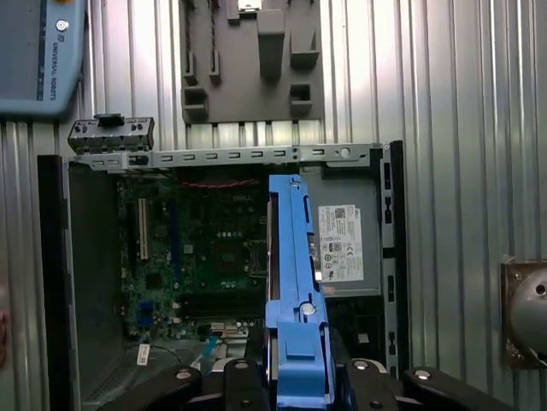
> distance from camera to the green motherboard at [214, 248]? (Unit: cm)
About 48.8 cm from the camera.
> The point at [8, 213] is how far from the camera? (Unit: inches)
Looks like 20.0 in.
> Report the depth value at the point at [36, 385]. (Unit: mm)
Looks like 512 mm.
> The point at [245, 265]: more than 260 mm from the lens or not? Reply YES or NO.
YES
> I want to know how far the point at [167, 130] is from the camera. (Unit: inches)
About 19.8 in from the camera.
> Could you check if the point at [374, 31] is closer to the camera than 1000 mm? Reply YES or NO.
YES
